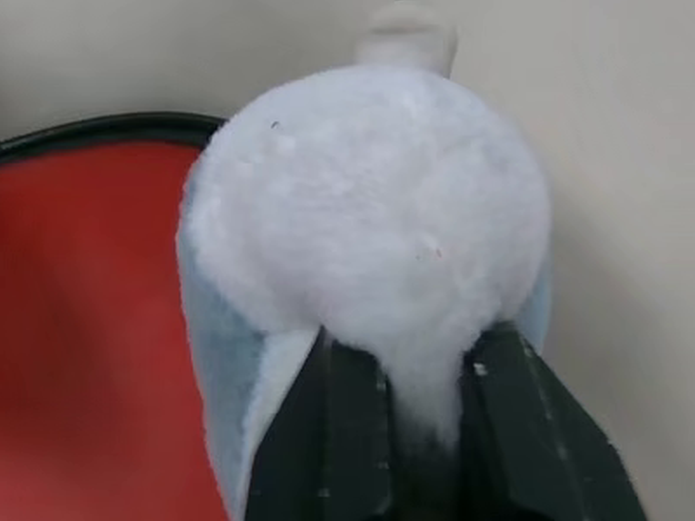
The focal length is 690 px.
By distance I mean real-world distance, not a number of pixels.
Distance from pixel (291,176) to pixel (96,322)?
8.4 cm

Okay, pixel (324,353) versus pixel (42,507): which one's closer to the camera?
Pixel (324,353)

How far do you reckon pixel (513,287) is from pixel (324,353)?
2.4 cm

